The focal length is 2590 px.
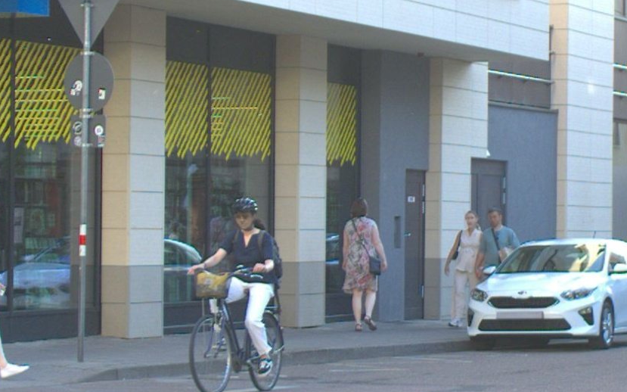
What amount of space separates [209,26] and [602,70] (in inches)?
606

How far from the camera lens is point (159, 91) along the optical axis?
29.8 metres

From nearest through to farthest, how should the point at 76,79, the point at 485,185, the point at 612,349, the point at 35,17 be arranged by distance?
the point at 35,17 → the point at 76,79 → the point at 612,349 → the point at 485,185

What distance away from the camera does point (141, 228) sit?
2977 cm

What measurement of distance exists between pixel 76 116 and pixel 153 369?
11.1 feet

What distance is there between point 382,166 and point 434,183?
1.38 meters

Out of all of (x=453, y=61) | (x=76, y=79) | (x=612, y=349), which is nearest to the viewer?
(x=76, y=79)

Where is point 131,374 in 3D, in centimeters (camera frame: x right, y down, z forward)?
(-181, 176, 2566)

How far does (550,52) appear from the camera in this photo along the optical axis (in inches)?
1508

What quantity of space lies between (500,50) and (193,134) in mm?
6554

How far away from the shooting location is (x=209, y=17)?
2941 cm

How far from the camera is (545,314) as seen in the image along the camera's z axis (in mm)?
32792

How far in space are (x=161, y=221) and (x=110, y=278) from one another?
90cm

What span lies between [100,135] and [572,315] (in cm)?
916

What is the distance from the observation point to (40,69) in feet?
92.1

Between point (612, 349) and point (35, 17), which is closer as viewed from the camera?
point (35, 17)

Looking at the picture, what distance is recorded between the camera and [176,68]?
99.1 feet

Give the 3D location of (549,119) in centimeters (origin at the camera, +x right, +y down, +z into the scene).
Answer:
(388, -124, 4264)

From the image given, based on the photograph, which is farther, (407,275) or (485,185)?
(485,185)

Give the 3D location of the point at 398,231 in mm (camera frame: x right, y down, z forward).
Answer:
(1212, 505, 36998)

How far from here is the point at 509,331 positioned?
3276 centimetres

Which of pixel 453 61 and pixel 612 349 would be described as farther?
pixel 453 61

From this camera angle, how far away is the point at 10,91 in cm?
2750
